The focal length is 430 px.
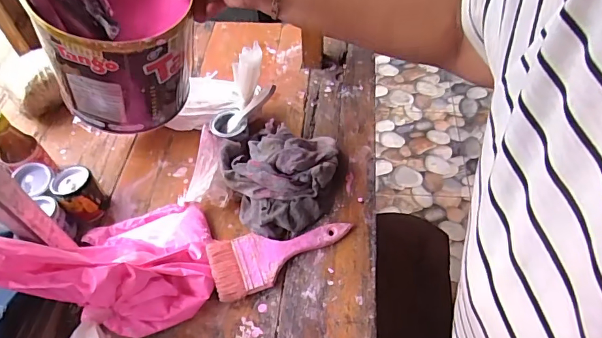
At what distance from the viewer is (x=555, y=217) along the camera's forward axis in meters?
0.24

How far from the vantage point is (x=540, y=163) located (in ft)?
0.82

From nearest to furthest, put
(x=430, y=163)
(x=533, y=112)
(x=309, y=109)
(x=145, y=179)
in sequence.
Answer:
1. (x=533, y=112)
2. (x=145, y=179)
3. (x=309, y=109)
4. (x=430, y=163)

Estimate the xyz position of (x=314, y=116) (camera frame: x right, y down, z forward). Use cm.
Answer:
(2.2, -8.7, 71.6)

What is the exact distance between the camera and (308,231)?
0.58 meters

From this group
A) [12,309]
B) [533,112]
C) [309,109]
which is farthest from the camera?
[309,109]

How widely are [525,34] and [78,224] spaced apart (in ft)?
1.87

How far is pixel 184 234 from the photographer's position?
0.56 meters

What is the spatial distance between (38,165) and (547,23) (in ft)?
2.02

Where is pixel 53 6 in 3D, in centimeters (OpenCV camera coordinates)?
(-22.3, -14.7, 39.1)

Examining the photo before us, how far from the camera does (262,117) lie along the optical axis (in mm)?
702

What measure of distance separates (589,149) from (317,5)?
26.5 centimetres

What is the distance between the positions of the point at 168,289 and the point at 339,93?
16.58 inches

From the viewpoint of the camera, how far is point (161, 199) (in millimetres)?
628

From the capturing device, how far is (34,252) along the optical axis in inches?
17.27

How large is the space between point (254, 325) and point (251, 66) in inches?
12.93

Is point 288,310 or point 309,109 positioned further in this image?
point 309,109

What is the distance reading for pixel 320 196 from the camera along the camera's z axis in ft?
1.97

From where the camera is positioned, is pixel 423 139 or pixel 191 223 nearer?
pixel 191 223

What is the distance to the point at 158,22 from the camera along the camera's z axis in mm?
486

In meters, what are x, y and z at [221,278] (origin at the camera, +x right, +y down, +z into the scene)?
(-0.098, 0.134, 0.533)

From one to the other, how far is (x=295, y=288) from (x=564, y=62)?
39.5 centimetres

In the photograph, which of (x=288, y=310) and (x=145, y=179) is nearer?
(x=288, y=310)
